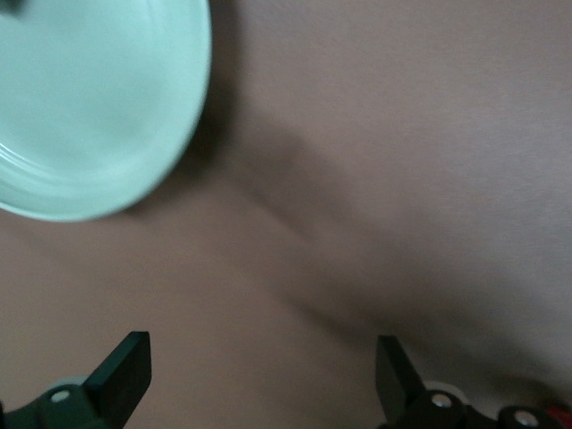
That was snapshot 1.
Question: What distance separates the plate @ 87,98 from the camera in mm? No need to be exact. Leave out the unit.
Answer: 213

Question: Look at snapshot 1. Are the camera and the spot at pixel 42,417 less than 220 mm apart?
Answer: Yes

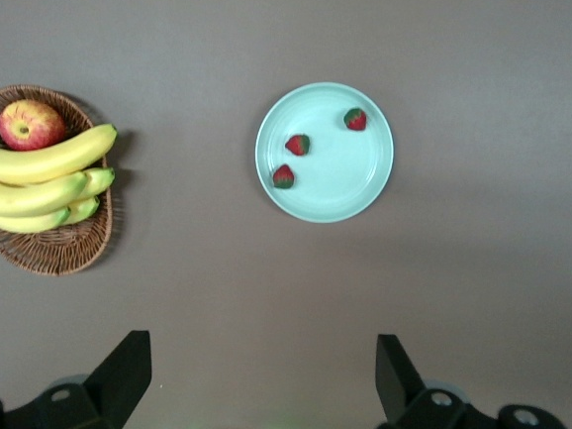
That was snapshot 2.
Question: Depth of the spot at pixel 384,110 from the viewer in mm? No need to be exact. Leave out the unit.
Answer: 563

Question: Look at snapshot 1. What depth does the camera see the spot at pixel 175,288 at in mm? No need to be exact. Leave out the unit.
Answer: 256

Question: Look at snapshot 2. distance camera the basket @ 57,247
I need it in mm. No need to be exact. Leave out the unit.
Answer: 604

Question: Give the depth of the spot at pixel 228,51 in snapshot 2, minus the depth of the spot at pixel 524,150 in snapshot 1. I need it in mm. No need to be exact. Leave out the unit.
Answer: 353

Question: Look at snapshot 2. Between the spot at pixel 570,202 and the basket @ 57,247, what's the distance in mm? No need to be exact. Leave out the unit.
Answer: 808

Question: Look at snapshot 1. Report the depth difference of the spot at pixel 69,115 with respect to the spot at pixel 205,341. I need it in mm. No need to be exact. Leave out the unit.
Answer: -51

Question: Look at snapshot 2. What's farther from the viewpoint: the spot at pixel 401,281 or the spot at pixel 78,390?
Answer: spot at pixel 401,281

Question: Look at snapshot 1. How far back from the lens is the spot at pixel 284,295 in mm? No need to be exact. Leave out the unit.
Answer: 246

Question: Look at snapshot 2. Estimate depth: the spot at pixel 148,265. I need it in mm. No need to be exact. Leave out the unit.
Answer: 618

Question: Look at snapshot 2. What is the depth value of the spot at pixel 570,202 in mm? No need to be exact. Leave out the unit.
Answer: 592

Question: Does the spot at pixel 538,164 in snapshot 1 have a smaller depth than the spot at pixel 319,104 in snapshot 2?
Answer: Yes

